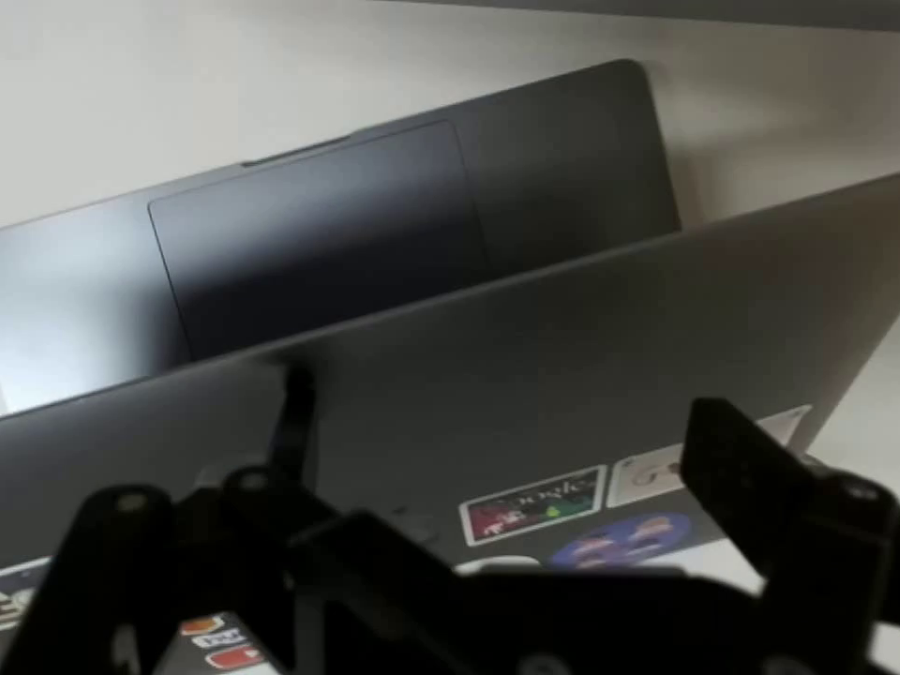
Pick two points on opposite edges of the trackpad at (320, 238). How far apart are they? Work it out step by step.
True size: about 13.6 cm
Endpoints: (170, 280), (471, 197)
Size in pixels = sqrt((471 - 170)^2 + (280 - 197)^2) = 312 px
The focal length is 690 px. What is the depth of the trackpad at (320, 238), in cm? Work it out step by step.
Depth = focal length * true size / size in pixels = 690 * 13.6 / 312 = 30.1 cm
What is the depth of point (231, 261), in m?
0.301
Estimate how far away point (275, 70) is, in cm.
30.1
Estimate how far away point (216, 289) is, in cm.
30.2
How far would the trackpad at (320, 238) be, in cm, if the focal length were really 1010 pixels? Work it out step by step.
Depth = focal length * true size / size in pixels = 1010 * 13.6 / 312 = 44.0 cm
